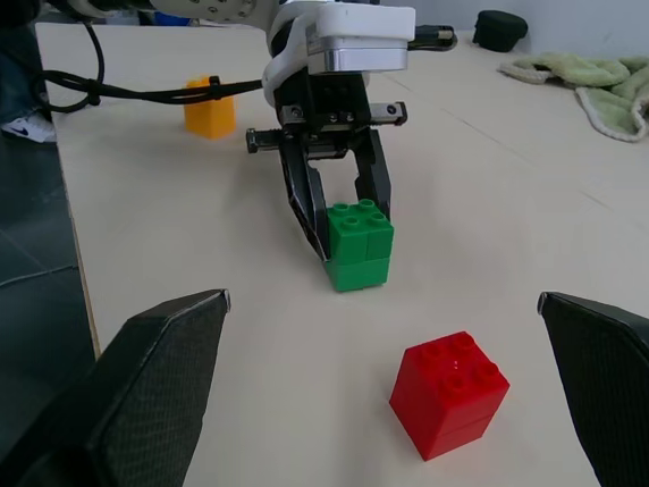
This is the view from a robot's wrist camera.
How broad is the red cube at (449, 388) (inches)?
1.8 inches
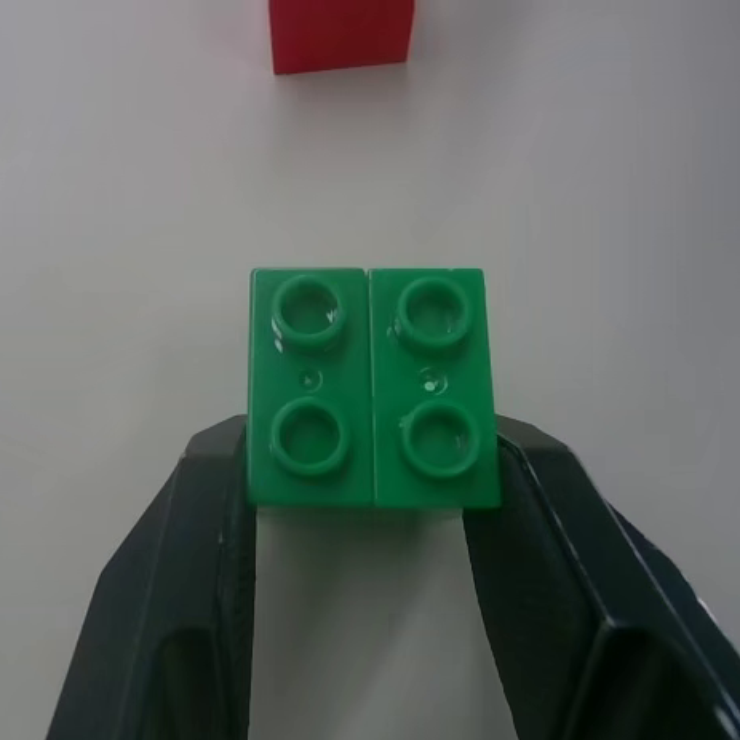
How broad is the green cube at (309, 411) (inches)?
0.6 inches
